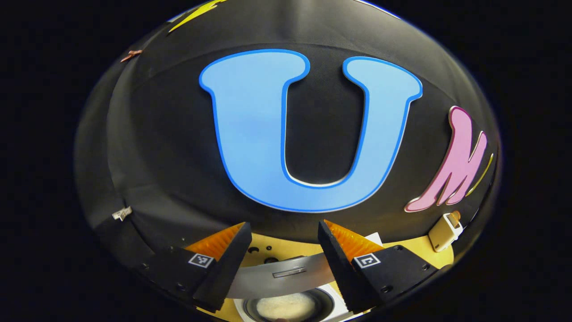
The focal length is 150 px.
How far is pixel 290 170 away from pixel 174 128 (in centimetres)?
27.2

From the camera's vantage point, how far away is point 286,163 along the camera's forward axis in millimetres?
227

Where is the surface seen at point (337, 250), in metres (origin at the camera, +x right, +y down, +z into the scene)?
(0.040, 0.076, 0.087)

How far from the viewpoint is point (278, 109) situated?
7.28 inches

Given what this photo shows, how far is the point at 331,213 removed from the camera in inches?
11.40

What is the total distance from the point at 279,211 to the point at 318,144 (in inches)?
7.90

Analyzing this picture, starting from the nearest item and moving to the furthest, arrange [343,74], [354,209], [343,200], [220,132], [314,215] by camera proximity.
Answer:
[343,74]
[220,132]
[343,200]
[354,209]
[314,215]

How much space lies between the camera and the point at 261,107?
187 mm

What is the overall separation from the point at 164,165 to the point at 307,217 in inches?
17.01

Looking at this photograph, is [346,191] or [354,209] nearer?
[346,191]

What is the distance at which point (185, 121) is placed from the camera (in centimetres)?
22.1

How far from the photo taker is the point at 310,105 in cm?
17.7

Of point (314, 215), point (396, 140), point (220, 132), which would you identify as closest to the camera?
point (396, 140)

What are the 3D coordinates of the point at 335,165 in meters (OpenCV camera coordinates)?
(0.078, 0.001, 0.217)

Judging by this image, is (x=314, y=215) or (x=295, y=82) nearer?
(x=295, y=82)

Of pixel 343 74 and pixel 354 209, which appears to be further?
pixel 354 209

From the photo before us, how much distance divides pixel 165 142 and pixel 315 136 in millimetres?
353

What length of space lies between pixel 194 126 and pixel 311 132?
0.21 meters

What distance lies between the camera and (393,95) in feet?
0.46

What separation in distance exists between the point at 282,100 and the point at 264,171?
13.2 centimetres

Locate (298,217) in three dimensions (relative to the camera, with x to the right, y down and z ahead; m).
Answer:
(0.029, 0.143, 0.318)

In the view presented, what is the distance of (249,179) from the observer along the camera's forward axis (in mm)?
253

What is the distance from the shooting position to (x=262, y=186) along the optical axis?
25.6cm
